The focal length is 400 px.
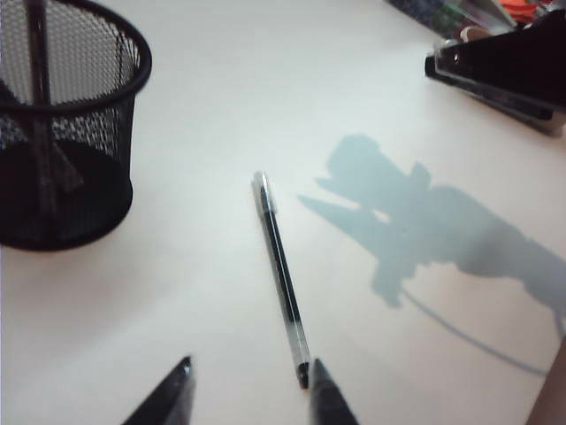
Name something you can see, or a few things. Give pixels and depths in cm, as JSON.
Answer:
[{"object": "pen", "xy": [281, 265], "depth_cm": 24.9}]

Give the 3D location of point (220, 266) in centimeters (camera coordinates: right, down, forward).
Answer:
(-4.2, 3.1, 24.0)

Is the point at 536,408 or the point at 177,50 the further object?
the point at 177,50

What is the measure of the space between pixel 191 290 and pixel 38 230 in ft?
0.269

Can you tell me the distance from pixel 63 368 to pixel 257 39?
1.184 ft

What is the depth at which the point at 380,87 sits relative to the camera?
45.4cm

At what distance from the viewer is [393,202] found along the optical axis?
0.333 metres

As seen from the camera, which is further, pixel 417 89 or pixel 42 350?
pixel 417 89

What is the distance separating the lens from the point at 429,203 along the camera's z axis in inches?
13.73

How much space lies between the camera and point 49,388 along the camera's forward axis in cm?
17.3

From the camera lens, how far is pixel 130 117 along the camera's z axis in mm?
189

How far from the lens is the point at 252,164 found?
30.4cm

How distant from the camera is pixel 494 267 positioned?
0.323 metres

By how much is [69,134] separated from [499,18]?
2.351 feet

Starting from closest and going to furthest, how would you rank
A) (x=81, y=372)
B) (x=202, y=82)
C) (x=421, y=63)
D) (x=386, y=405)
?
(x=81, y=372) → (x=386, y=405) → (x=202, y=82) → (x=421, y=63)

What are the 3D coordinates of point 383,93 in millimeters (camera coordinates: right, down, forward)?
(103, -133, 447)

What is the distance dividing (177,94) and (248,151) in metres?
0.078

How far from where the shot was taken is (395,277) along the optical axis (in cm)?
28.1
